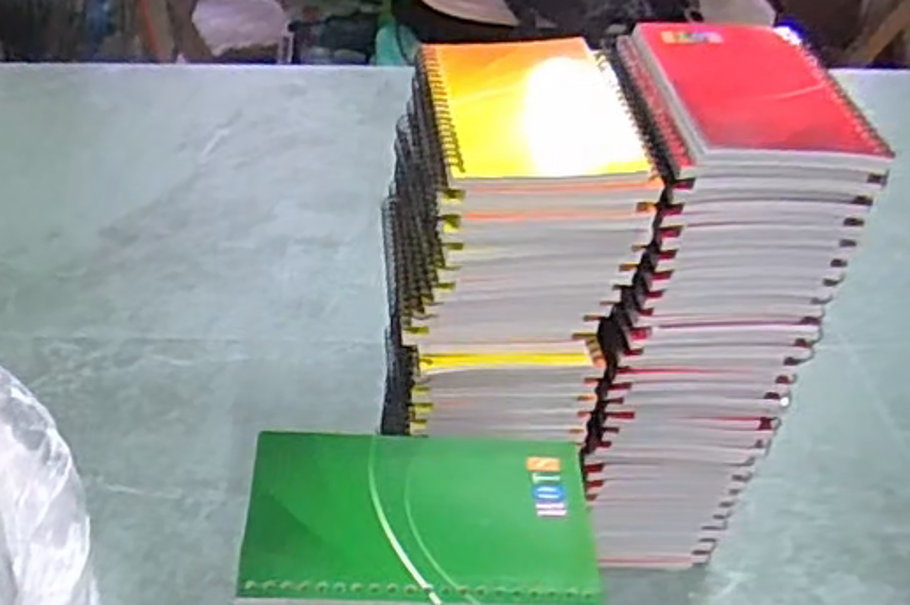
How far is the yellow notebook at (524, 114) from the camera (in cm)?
44.8
